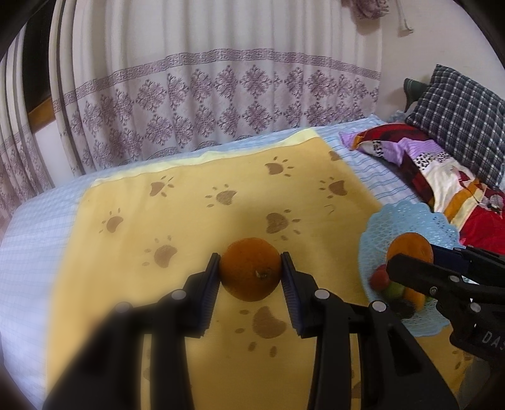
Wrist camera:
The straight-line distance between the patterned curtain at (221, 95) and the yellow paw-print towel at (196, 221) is 542 mm.
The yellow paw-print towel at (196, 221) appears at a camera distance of 329 mm.
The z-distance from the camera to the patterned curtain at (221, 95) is 635 mm.
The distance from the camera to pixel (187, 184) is 397 mm.
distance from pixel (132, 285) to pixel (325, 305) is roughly 273 mm
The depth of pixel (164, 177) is 411 mm.
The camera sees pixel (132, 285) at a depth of 232 mm.
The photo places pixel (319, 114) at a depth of 801 mm.
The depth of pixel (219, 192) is 383 mm.
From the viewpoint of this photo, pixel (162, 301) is 71 mm away.
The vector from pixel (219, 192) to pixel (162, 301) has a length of 321 mm.
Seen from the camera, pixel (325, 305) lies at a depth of 68 mm.
